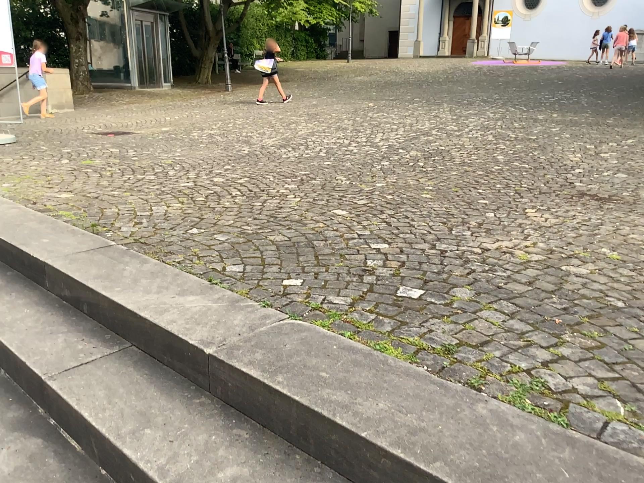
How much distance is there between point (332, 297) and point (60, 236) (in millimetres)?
1580

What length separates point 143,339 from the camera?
193 cm

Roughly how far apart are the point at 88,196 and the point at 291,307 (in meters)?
2.44

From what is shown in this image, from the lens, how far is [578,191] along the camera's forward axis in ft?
14.1

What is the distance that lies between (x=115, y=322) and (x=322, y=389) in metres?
1.02

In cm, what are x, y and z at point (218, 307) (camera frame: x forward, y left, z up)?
(198, 36, -24)

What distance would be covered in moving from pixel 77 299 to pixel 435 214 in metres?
2.18

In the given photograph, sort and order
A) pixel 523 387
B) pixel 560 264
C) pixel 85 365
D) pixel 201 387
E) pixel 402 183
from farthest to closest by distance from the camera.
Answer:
1. pixel 402 183
2. pixel 560 264
3. pixel 85 365
4. pixel 201 387
5. pixel 523 387

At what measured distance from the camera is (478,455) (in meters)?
1.19

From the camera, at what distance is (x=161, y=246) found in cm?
271

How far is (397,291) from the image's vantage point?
2.18 meters

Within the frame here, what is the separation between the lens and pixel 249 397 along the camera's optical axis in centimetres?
154

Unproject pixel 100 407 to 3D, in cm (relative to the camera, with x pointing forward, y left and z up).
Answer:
(160, 65, -50)

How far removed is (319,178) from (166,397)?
9.69ft

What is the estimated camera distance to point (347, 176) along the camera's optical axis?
449 centimetres

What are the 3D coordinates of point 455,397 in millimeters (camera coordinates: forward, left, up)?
(1403, -364, -408)

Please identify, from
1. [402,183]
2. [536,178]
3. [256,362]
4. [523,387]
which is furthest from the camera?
[536,178]

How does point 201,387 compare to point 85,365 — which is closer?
point 201,387

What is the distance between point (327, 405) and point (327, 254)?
1.34 metres

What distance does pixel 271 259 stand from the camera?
8.41 ft

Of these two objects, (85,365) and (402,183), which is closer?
(85,365)

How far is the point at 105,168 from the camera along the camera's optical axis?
4707mm

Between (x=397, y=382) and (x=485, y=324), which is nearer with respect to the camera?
(x=397, y=382)
